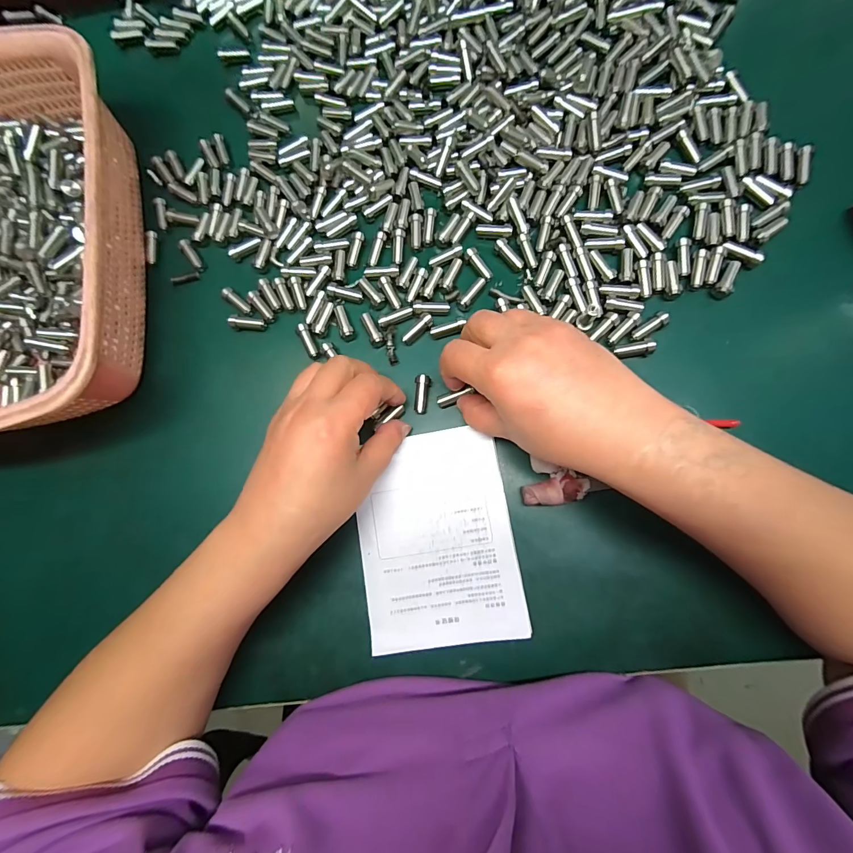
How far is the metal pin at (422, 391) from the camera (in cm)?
28.5
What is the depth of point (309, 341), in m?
0.292
